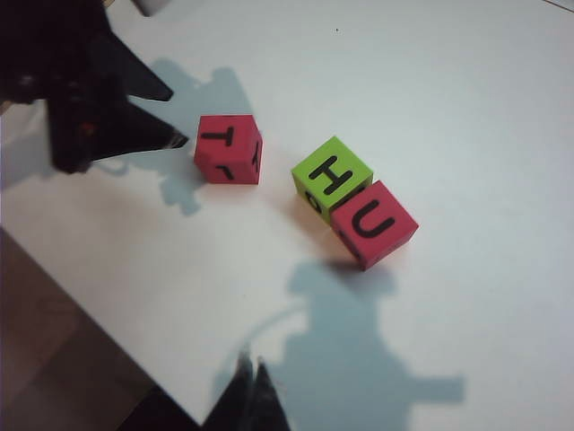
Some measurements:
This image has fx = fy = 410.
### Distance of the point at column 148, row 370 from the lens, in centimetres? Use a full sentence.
The z-distance from the camera to the point at column 148, row 370 is 36.5 centimeters.

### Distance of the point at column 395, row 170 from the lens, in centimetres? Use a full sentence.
From the lens, the point at column 395, row 170 is about 39.7 centimeters away.

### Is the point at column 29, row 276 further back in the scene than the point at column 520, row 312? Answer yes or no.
yes

